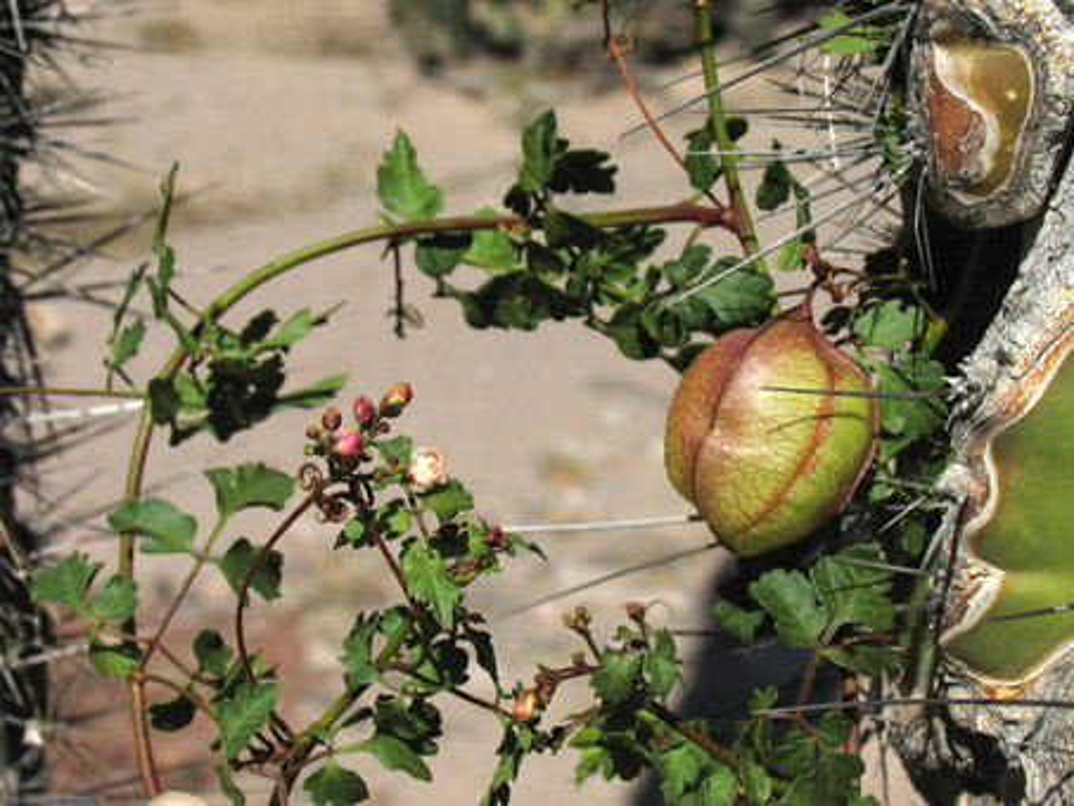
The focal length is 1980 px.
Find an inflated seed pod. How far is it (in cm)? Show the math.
Position in the image: (769, 435)
Endpoints: (733, 551), (807, 304)
Size in the image = sqrt((807 - 733)^2 + (551 - 304)^2) = 258 px
Actual size ≈ 3.5 cm
Distance from the camera = focal length * actual size / size in the image = 1980 * 3.5 / 258 = 26.9 cm
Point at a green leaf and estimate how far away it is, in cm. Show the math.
Position in the image: (129, 333)
Endpoints: (110, 387), (138, 266)
Size in the image = sqrt((138 - 110)^2 + (387 - 266)^2) = 124 px
Actual size ≈ 1.8 cm
Distance from the camera = focal length * actual size / size in the image = 1980 * 1.8 / 124 = 28.7 cm
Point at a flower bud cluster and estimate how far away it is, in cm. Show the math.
Position in the image: (359, 432)
Endpoints: (304, 451), (411, 399)
Size in the image = sqrt((411 - 304)^2 + (451 - 399)^2) = 119 px
Actual size ≈ 1.5 cm
Distance from the camera = focal length * actual size / size in the image = 1980 * 1.5 / 119 = 25.0 cm
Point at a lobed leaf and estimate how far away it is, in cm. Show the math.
Position in the image: (155, 525)
Endpoints: (114, 510), (193, 539)
Size in the image = sqrt((193 - 114)^2 + (539 - 510)^2) = 84 px
Actual size ≈ 1.2 cm
Distance from the camera = focal length * actual size / size in the image = 1980 * 1.2 / 84 = 28.3 cm
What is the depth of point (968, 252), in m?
0.284
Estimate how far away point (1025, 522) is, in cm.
25.8
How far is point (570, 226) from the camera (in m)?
0.288
